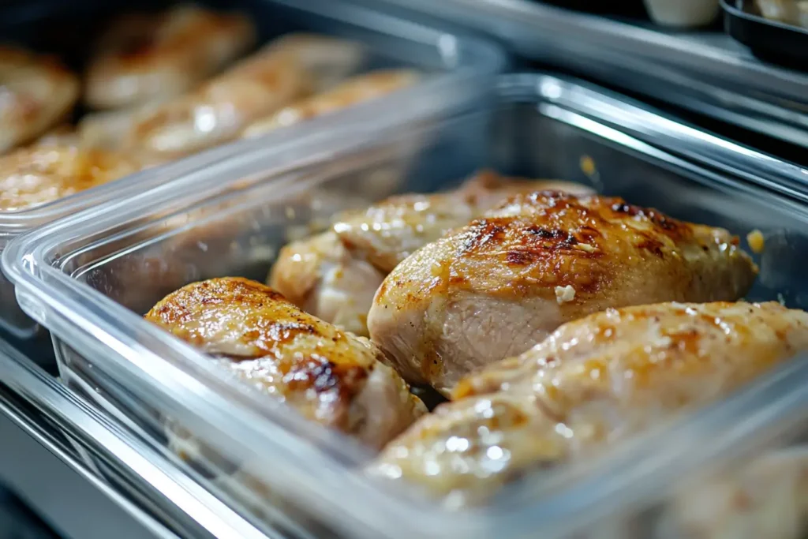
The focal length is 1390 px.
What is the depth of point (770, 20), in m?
0.555
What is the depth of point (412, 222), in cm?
58.2
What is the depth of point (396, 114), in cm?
66.7
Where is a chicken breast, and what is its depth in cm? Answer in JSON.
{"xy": [542, 279], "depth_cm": 50.0}
